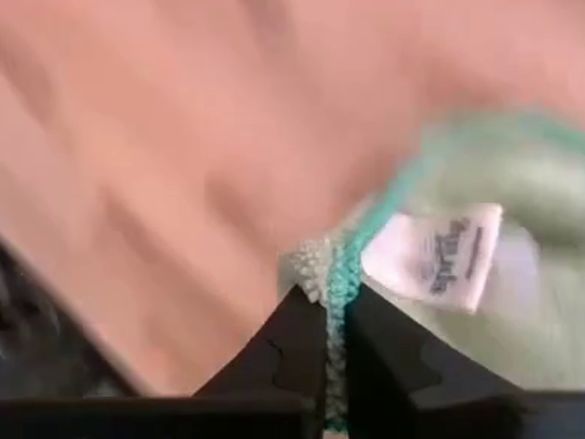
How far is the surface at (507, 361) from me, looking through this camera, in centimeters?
Approximately 21.3 centimeters.

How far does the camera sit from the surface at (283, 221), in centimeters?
Approximately 27.2 centimeters.

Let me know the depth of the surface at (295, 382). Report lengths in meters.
Approximately 0.061 meters.

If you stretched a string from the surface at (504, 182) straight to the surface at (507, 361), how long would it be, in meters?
Approximately 0.077 meters.

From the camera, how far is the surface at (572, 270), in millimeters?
Approximately 204 millimeters.

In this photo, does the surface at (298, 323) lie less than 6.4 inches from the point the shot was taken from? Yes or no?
Yes.

